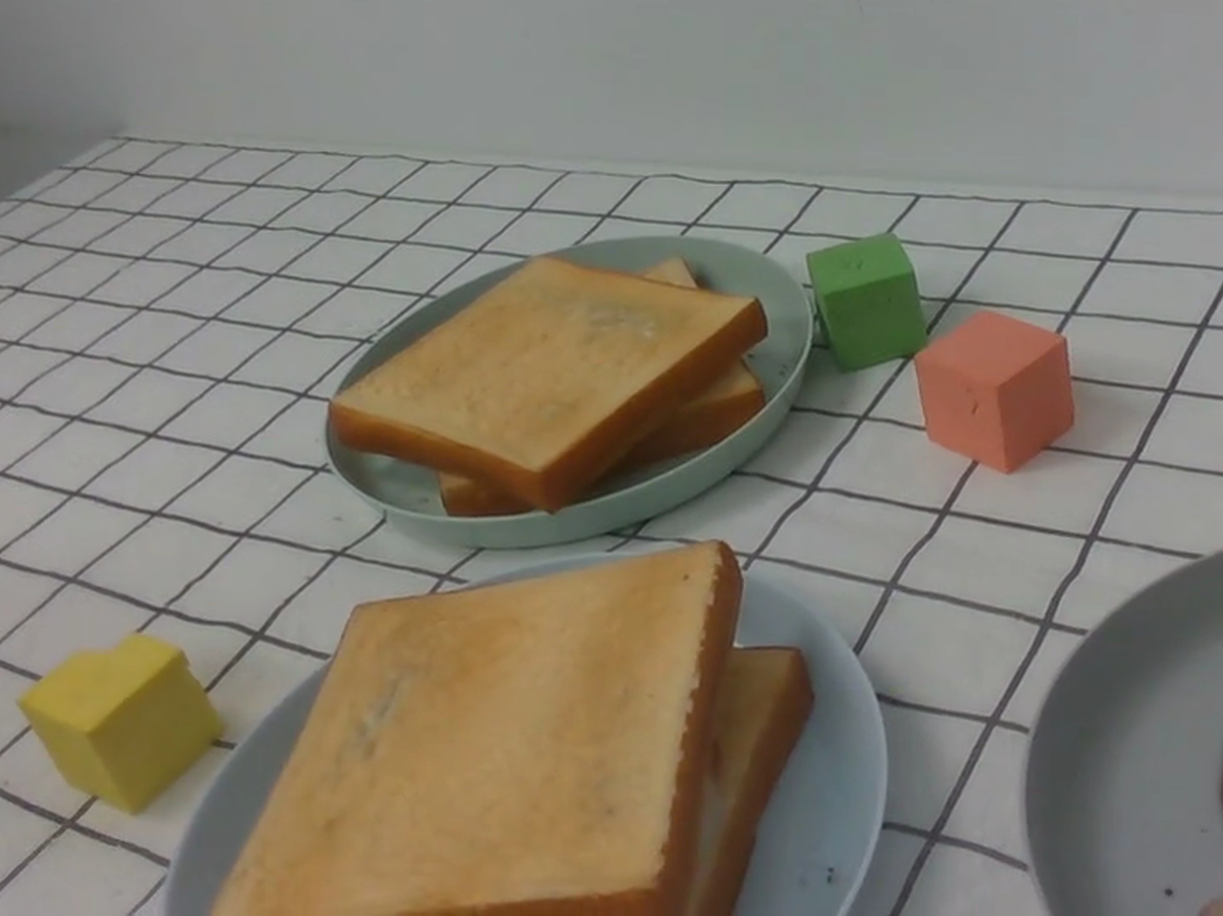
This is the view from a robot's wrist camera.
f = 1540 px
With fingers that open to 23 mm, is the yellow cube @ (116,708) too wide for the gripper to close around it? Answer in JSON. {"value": true}
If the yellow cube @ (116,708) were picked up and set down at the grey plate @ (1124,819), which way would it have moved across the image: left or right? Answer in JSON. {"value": "right"}
